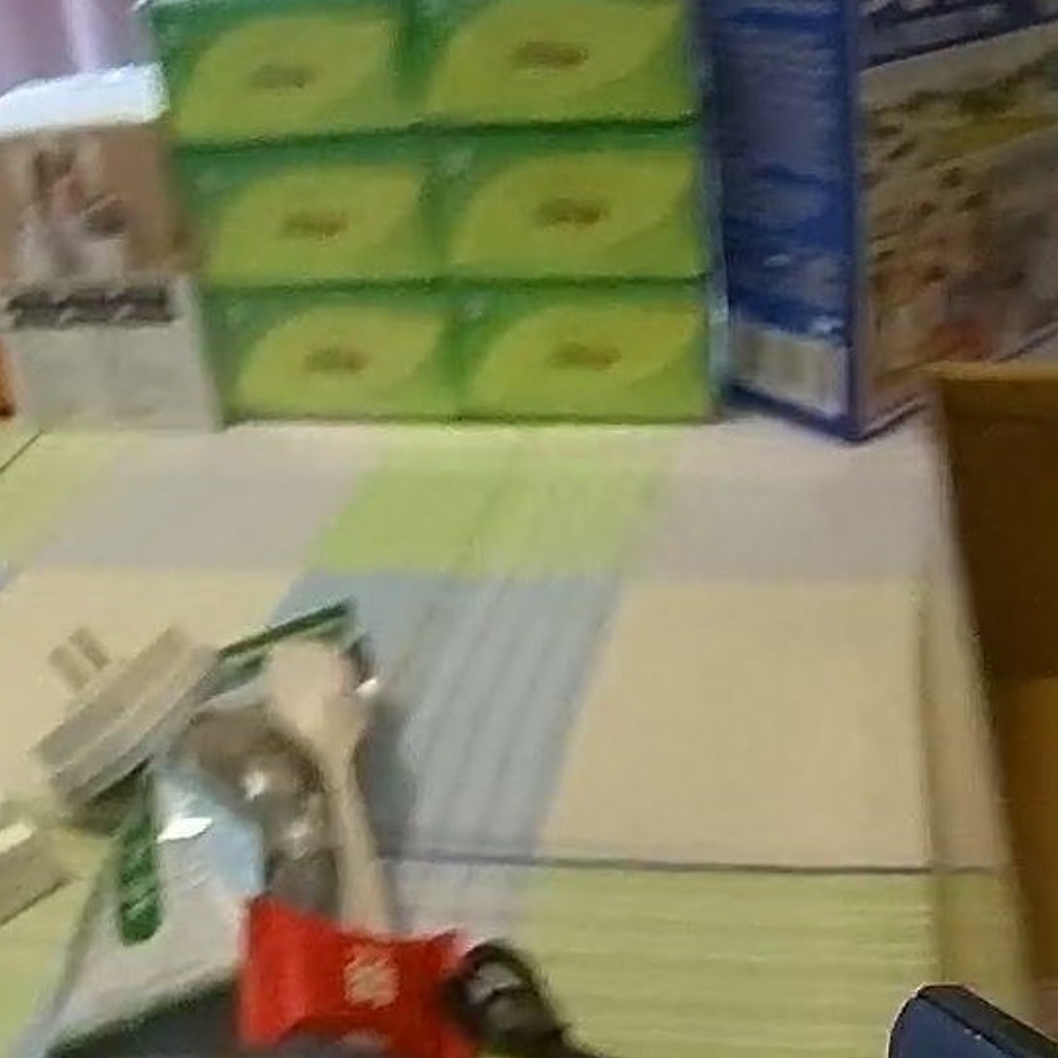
<question>Hooking the cardboard box at 889,14 and towing it leftward across the picture would take it which way, toward the centre or away from the centre?</question>
<answer>toward the centre</answer>
<question>The cardboard box at 889,14 would fall on which page of a book spread, right or left, if the image is printed as-is?</question>
<answer>right</answer>
<question>Which would use up less space in a suitcase: the green box at 554,199 or the cardboard box at 889,14?</question>
<answer>the green box</answer>
<question>In a smallest-to-largest lineup, would putting the cardboard box at 889,14 before the green box at 554,199 be a mistake?</question>
<answer>yes</answer>
